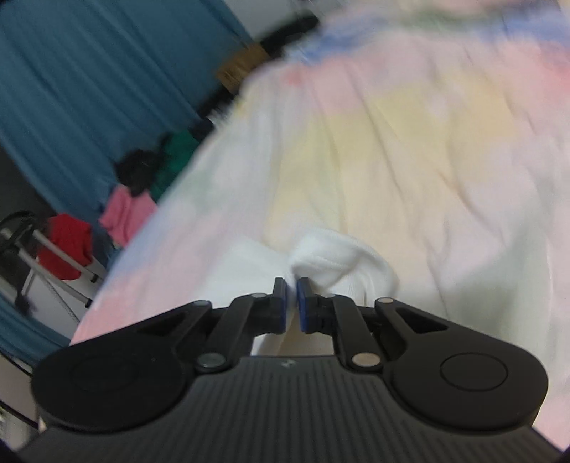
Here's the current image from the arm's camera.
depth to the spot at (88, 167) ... 46 in
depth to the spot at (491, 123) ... 8 in
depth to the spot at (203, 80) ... 59 in
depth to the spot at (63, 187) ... 43 in
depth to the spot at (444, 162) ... 9 in
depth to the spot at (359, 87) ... 15 in
